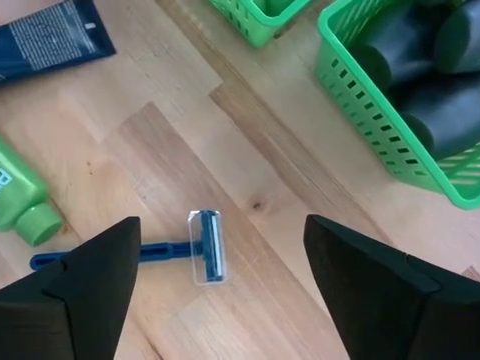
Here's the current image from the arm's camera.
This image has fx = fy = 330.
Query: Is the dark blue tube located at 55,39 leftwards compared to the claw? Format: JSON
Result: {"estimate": true}
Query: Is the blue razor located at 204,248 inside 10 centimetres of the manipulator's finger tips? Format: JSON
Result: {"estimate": true}
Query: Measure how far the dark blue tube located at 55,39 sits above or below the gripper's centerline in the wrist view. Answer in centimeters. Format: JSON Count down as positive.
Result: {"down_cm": -6.6}
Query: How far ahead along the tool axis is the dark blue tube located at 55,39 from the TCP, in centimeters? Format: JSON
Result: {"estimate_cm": 12.5}
